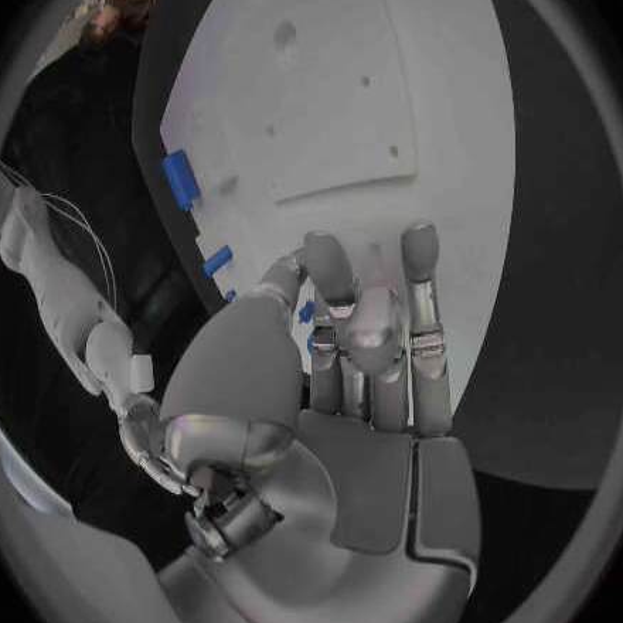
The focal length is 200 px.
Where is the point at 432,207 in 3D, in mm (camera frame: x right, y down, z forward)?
(63, -43, 83)

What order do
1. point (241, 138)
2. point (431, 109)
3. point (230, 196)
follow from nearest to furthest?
point (431, 109) → point (241, 138) → point (230, 196)

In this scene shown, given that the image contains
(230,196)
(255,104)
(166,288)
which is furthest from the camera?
(166,288)

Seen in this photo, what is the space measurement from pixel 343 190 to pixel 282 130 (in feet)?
0.16

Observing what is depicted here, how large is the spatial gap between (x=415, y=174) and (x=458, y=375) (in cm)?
12.7

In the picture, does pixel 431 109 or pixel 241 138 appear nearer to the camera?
pixel 431 109

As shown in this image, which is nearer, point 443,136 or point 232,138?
point 443,136

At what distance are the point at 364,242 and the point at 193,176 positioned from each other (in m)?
0.23

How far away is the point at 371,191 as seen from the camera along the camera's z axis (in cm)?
9.8

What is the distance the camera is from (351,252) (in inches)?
4.85

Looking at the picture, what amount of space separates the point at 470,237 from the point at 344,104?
84mm

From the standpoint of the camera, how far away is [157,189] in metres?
0.33

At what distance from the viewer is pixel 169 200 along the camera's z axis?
0.32m

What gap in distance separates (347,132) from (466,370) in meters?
0.15

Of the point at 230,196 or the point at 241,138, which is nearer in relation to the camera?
the point at 241,138

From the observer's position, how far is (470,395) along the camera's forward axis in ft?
0.43

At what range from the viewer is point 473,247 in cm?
7.8

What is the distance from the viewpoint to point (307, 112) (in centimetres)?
8.4

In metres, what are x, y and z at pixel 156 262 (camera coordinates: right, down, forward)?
(-0.841, -0.205, 0.827)

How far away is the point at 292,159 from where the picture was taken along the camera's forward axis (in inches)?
4.25

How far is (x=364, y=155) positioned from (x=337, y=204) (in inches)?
1.42

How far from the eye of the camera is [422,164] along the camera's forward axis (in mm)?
74

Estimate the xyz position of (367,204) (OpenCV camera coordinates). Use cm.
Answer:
(3.3, -5.1, 10.4)
